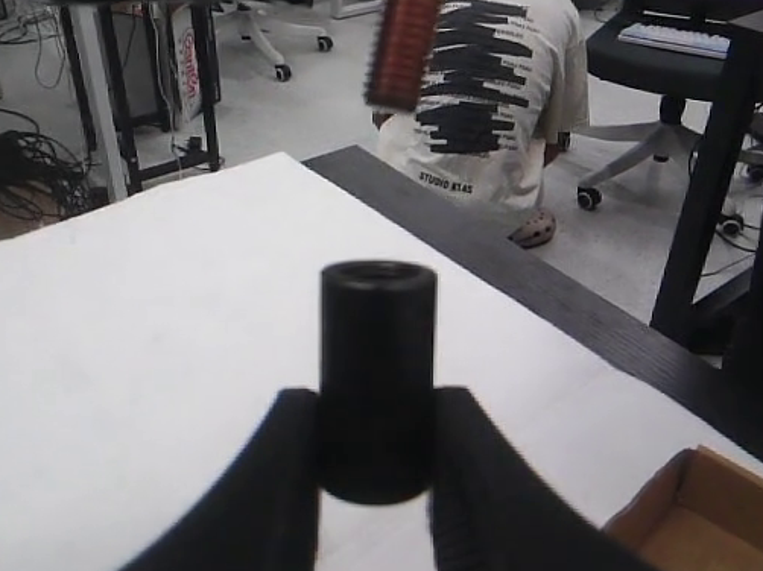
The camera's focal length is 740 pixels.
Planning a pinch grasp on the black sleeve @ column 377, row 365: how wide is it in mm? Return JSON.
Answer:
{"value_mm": 17}
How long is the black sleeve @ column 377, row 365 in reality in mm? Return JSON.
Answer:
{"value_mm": 36}
